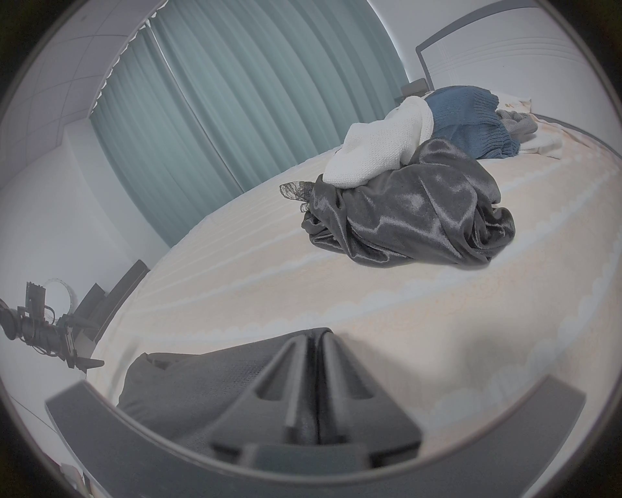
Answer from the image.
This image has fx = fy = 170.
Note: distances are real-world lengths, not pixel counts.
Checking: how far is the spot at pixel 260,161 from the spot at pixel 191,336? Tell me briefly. 148.6 centimeters or so.
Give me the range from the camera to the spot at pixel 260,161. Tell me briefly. Estimated at 133.7 centimeters.
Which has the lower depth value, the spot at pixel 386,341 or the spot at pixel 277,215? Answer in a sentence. The nearer one is the spot at pixel 386,341.
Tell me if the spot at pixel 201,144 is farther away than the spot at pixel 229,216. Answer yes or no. Yes.
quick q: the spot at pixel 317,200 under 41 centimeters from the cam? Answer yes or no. Yes.
